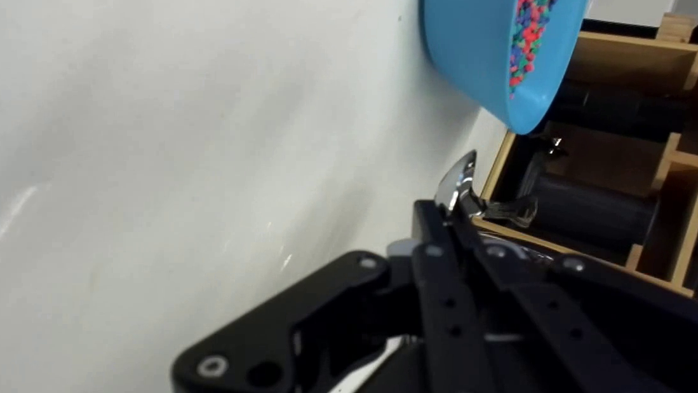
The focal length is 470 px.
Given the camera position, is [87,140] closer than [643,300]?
No

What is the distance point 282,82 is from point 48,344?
12.7 centimetres

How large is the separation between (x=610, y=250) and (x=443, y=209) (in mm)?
380

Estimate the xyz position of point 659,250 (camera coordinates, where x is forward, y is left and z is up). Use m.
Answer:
(0.442, -0.294, -0.051)

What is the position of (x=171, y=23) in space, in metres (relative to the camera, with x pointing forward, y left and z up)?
(0.149, 0.057, 0.056)

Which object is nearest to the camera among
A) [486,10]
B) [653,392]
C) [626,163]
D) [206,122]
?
[653,392]

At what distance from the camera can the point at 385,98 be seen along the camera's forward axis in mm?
275

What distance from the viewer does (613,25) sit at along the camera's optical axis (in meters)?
0.516

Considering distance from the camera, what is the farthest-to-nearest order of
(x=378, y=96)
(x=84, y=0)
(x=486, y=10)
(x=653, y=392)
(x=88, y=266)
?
(x=378, y=96) > (x=486, y=10) > (x=88, y=266) > (x=84, y=0) > (x=653, y=392)

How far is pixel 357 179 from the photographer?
276 millimetres

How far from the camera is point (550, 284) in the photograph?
0.104 m

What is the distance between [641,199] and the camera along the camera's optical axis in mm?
458

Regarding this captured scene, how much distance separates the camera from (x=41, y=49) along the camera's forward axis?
0.121m

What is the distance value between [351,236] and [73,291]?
167 millimetres

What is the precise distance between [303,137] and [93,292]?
11.0 cm

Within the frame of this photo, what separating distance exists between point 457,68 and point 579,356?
0.706 ft

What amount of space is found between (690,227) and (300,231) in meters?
0.366

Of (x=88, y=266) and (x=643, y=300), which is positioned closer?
(x=643, y=300)

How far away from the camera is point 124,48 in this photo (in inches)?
5.45

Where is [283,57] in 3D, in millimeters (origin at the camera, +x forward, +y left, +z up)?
(195, 27, 58)

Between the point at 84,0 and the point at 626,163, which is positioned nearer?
the point at 84,0

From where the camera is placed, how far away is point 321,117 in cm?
22.9

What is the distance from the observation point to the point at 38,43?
0.392 feet
